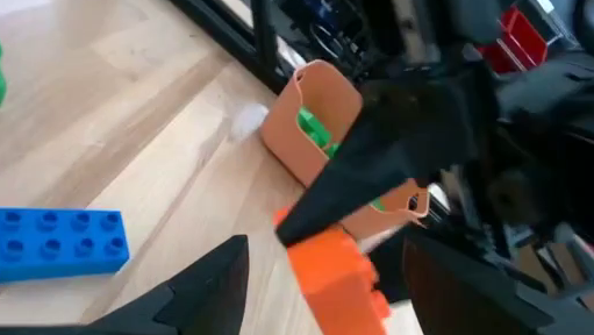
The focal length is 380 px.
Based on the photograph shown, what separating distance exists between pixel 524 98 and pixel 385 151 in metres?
0.062

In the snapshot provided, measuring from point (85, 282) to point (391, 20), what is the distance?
0.206 metres

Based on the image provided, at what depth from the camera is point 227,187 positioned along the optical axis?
0.334 meters

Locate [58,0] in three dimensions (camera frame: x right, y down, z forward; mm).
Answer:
(-212, -148, 337)

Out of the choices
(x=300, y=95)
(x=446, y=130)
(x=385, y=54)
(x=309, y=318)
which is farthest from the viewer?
(x=300, y=95)

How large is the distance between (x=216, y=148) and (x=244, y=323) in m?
0.166

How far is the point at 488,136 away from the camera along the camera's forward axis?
0.150 m

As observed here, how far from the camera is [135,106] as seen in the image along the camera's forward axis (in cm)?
31.9

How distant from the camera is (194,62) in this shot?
42.7 centimetres

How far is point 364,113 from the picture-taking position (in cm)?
16.7

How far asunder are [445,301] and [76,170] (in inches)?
9.54

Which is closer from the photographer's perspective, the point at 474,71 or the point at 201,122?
the point at 474,71

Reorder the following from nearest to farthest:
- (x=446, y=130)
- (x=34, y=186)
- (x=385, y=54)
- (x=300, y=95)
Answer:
(x=446, y=130) → (x=385, y=54) → (x=34, y=186) → (x=300, y=95)

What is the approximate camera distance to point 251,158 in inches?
15.18

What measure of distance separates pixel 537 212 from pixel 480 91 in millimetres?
52

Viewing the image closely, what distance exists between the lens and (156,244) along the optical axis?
0.250m

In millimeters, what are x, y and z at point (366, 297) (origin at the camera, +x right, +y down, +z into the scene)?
(22, 41, 119)

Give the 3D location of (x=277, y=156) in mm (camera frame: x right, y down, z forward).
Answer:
(-22, -11, 410)

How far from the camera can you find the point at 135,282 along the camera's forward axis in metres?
0.224

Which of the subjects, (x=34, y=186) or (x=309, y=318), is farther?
(x=309, y=318)

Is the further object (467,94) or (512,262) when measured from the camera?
(512,262)

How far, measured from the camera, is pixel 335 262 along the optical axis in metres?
0.122
